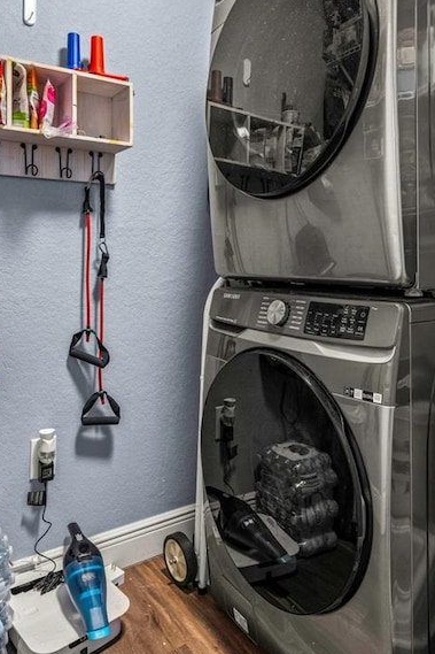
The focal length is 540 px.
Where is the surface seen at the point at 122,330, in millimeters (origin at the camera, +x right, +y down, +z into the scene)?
(-342, 5, 1943)

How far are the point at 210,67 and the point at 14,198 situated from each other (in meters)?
0.74

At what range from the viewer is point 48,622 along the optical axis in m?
1.62

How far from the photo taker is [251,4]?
1414 mm

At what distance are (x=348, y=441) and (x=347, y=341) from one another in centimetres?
21

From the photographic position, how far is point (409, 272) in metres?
1.12

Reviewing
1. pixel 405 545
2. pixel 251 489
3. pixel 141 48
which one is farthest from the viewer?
pixel 141 48

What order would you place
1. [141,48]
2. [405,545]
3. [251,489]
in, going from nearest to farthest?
[405,545], [251,489], [141,48]

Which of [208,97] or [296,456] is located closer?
[296,456]

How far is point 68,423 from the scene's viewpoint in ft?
6.12

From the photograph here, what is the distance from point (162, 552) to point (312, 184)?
1525 millimetres

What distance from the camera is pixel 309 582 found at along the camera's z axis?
52.0 inches

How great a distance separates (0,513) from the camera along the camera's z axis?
1.77 metres

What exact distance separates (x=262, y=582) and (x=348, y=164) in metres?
1.09

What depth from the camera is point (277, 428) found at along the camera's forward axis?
4.56 ft

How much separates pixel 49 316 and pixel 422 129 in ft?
4.15

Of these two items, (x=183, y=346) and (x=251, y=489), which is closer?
(x=251, y=489)

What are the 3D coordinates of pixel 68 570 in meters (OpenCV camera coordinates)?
(-0.44, 0.72, 1.69)

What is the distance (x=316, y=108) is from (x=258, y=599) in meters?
1.30

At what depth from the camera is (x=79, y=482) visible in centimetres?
192

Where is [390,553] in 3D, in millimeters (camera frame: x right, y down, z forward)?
(351, 452, 1134)

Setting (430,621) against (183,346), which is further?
(183,346)

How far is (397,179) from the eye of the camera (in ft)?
3.56
